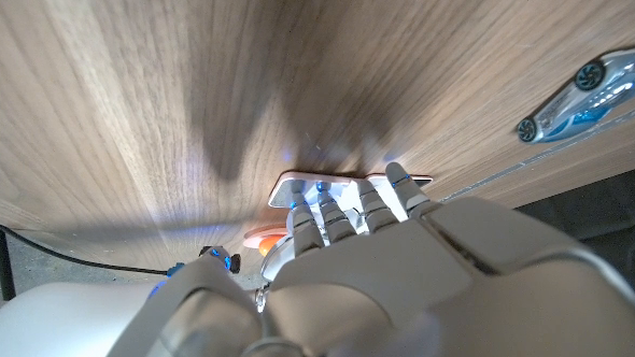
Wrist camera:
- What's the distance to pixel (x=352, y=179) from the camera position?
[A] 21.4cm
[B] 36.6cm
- A
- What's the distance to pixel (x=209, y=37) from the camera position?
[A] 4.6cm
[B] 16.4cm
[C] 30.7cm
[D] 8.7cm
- D
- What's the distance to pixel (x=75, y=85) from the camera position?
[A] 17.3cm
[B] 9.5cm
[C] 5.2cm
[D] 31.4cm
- B
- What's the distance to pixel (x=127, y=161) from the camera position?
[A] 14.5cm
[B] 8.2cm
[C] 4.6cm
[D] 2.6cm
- A
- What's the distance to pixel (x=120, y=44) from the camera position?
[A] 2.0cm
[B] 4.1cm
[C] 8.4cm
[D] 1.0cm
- C
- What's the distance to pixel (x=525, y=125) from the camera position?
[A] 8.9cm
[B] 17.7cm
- B
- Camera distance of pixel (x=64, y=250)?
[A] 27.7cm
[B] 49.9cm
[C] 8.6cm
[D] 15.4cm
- A
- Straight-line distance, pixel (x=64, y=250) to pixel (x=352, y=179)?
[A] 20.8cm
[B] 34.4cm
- B
